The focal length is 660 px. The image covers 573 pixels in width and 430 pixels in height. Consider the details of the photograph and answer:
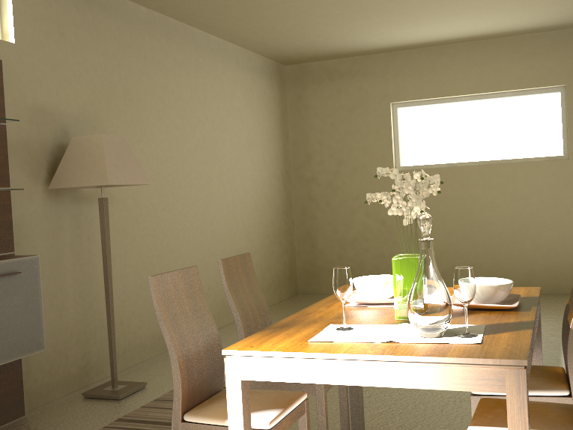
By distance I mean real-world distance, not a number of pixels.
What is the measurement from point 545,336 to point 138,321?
3389mm

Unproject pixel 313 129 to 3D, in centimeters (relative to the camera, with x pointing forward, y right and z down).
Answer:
(854, 35, -111)

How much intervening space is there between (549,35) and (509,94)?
77 cm

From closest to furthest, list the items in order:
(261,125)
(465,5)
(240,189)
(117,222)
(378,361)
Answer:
(378,361) < (117,222) < (465,5) < (240,189) < (261,125)

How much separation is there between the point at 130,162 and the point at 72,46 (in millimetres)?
1023

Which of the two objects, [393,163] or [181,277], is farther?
[393,163]

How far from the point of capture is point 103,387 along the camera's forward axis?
4.73 m

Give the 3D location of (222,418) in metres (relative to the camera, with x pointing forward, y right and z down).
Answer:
(2.56, -0.25, 0.78)

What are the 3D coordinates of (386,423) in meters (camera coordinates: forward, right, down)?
(3.71, 0.56, 1.17)

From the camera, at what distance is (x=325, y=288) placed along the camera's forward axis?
858 centimetres

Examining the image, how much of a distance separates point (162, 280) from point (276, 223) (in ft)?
18.0

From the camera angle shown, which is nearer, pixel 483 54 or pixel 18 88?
pixel 18 88

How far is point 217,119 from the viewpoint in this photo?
6890 millimetres

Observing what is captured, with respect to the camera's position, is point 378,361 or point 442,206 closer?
point 378,361

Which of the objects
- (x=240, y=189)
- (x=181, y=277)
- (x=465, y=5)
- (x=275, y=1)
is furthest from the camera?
(x=240, y=189)

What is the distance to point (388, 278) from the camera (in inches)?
124

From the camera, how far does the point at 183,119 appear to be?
247 inches

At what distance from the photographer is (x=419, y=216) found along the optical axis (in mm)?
2261

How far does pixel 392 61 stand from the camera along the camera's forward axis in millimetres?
8096

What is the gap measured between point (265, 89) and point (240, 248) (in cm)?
204

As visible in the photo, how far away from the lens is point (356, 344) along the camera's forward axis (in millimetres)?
2236

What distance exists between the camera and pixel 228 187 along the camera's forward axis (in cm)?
706

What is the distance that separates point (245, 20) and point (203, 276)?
8.18 ft
